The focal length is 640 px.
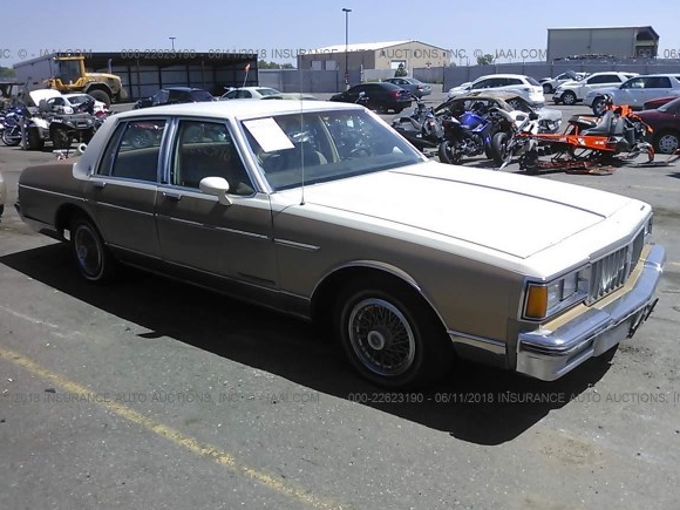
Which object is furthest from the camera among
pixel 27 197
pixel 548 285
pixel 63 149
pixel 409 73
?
pixel 409 73

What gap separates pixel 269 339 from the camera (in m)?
4.66

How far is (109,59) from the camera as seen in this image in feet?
143

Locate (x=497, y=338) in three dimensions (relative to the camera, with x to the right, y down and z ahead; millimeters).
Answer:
(796, 420, 3249)

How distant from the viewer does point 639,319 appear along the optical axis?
149 inches

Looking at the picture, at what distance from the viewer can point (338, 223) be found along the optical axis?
3.76 m

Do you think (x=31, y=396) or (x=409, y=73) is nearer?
(x=31, y=396)

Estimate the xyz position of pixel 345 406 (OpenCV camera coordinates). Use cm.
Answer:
(3, 88, 372)

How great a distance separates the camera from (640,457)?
318 cm

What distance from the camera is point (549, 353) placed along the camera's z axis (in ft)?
10.2

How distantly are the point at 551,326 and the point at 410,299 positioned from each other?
2.48 feet

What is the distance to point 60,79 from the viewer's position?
3750 centimetres

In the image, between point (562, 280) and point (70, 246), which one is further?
point (70, 246)

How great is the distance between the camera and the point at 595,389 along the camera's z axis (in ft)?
12.6

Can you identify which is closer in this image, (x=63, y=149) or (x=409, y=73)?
(x=63, y=149)

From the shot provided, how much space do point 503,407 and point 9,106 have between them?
24.6m

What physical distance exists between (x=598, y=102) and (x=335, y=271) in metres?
25.1

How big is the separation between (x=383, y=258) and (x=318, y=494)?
1.28 meters

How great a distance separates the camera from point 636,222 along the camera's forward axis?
3917 mm

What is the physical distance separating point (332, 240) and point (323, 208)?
0.26m

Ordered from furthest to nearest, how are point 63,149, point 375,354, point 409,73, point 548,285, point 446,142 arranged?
1. point 409,73
2. point 63,149
3. point 446,142
4. point 375,354
5. point 548,285

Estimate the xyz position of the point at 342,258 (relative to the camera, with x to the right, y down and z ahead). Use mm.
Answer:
(17, 20, 3728)

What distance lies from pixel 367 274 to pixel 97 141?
3.07m
